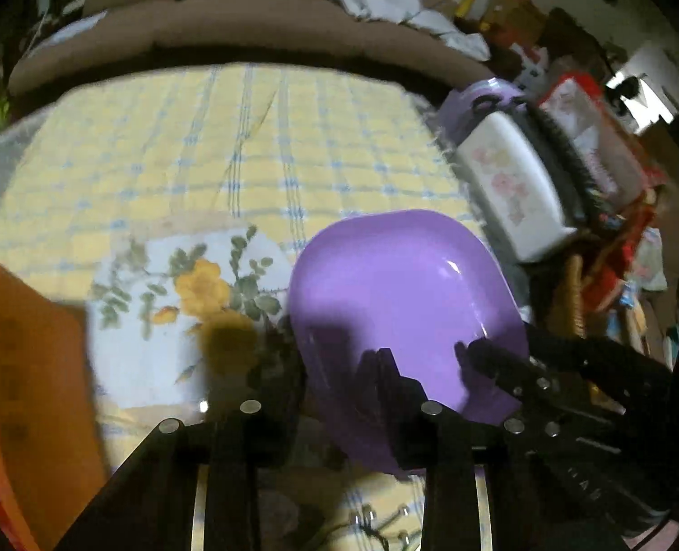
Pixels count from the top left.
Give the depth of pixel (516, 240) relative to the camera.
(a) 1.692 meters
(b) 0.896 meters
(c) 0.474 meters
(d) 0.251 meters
d
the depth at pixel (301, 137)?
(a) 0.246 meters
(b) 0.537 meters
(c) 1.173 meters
a
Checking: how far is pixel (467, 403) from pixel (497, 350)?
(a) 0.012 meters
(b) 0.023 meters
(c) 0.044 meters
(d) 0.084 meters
c
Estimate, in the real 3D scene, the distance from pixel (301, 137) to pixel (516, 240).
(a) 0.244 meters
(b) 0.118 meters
a
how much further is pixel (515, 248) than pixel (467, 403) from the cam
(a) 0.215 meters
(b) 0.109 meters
b
